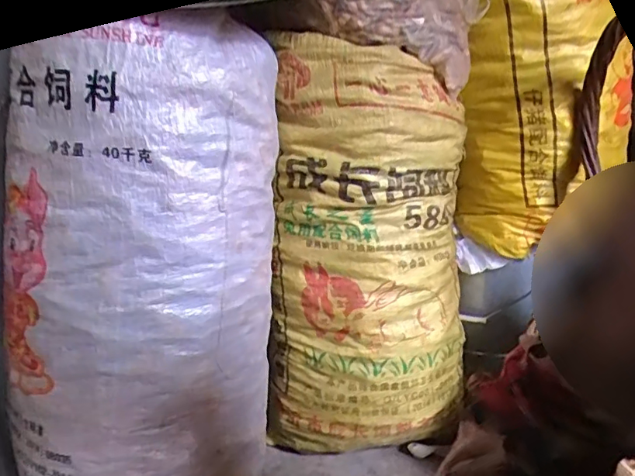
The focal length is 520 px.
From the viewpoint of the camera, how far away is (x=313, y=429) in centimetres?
91.5

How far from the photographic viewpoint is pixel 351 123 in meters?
0.757

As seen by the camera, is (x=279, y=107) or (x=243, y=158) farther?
(x=279, y=107)

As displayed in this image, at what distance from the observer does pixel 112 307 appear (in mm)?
617

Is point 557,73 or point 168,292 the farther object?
point 557,73

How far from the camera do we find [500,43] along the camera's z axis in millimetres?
904

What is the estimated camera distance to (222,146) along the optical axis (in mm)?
621

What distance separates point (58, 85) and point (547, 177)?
82.6cm

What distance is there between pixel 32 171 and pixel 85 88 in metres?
0.128

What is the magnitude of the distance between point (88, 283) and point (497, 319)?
863 mm

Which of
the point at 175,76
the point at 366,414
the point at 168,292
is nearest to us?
the point at 175,76

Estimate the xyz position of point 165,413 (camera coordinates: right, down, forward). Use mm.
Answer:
(-191, 221, 653)

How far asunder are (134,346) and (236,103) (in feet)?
1.040

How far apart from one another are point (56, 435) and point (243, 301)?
0.924 ft

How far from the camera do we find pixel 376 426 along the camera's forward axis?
2.952 feet

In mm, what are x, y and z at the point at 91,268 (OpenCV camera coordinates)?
(-266, 36, 612)

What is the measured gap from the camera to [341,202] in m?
0.808

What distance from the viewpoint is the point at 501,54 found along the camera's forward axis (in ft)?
2.999

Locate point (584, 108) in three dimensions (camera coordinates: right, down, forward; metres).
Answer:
(0.466, -0.225, 0.905)

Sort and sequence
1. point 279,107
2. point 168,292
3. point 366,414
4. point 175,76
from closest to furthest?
point 175,76 → point 168,292 → point 279,107 → point 366,414

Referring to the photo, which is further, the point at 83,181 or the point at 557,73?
the point at 557,73

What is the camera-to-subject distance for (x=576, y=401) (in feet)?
1.012

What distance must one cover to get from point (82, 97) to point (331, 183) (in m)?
0.364
